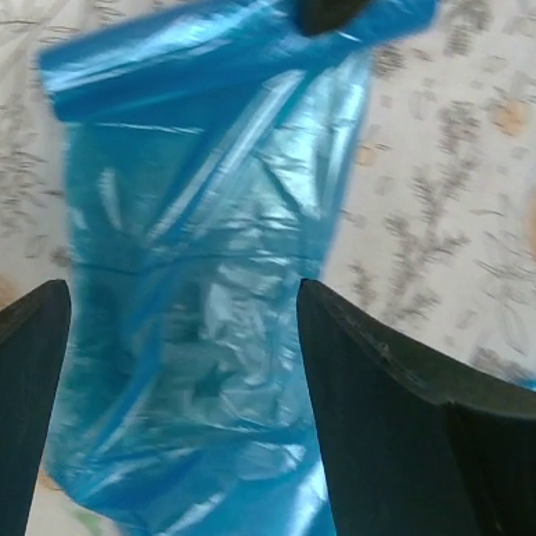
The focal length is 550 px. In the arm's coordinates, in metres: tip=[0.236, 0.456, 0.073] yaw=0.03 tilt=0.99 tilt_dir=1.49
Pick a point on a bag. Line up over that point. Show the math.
Bag: at (212, 119)
Where the gripper would land: (164, 291)
Gap right in the picture ≈ 0.015 m
Gap up in the picture ≈ 0.060 m
Picture right, in the arm's axes = (cos(yaw), sin(yaw)) = (cos(0.03), sin(0.03)) = (1.000, 0.030)
Picture up, in the arm's axes = (-sin(yaw), cos(yaw)) = (-0.030, 1.000)
Move = gap right × picture right + gap up × picture up = 0.015 × (1.000, 0.030) + 0.060 × (-0.030, 1.000) = (0.013, 0.060) m
Target = tip + move = (0.236, 0.456) + (0.013, 0.060) = (0.249, 0.516) m
Distance to move = √(0.013² + 0.060²) = 0.061 m
Lined up before the move (within 0.02 m)? 0.061 ≥ 0.02, so no
